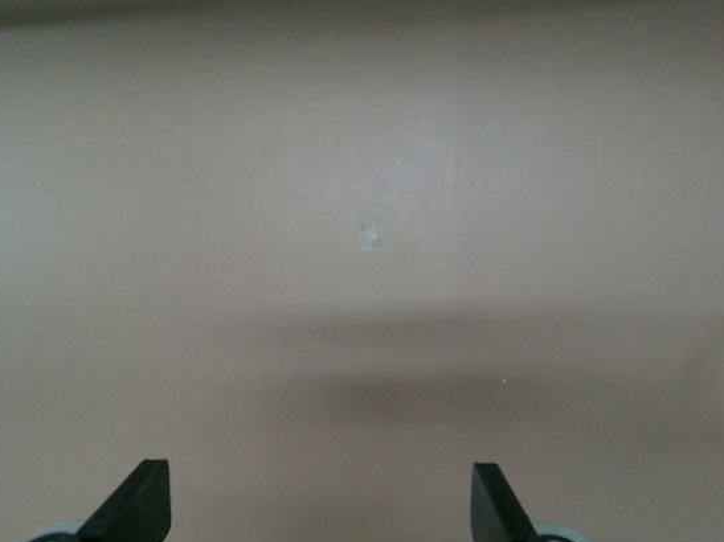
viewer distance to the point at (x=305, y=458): 570 mm.
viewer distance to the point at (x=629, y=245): 515 mm.
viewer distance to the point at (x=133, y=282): 576 mm.
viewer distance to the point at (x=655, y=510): 532 mm.
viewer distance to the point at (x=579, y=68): 508 mm.
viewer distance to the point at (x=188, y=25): 547 mm.
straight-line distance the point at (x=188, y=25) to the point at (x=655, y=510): 712 mm.
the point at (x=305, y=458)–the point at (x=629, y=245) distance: 410 mm.
